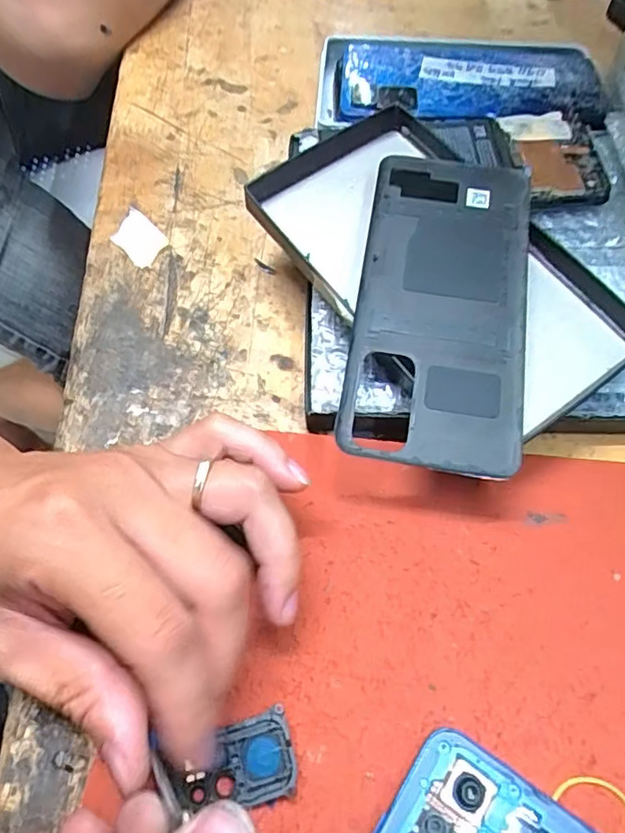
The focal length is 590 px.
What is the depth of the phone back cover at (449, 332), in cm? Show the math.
Endpoints: (459, 162), (428, 469)
True size ~ 13.0 cm
Size in the image = sqrt((459 - 428)**2 + (469 - 162)**2) = 309 px
Distance from the camera = focal length * true size / size in the image = 590 * 13.0 / 309 = 24.8 cm
